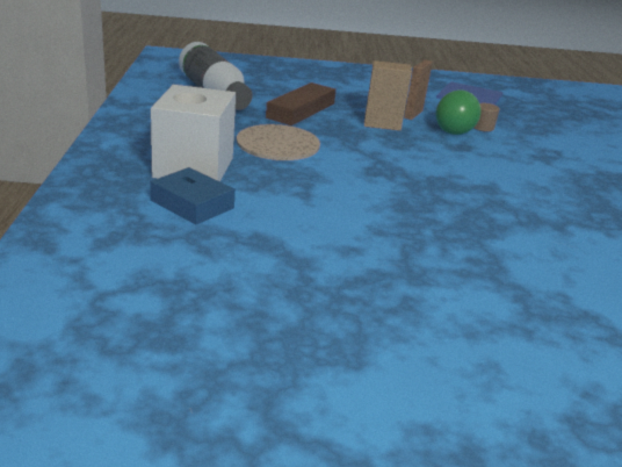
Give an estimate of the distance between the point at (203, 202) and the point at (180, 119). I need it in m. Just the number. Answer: 0.094
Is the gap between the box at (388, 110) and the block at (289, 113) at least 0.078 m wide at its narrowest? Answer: No.
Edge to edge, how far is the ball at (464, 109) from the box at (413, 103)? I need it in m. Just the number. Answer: 0.031
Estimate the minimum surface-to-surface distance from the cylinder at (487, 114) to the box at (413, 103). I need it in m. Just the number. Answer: 0.066
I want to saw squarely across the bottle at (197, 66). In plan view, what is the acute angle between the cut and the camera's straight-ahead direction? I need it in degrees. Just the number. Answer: 62
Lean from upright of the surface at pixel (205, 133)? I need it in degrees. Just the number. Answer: 0
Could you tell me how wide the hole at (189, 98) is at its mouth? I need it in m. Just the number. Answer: 0.032
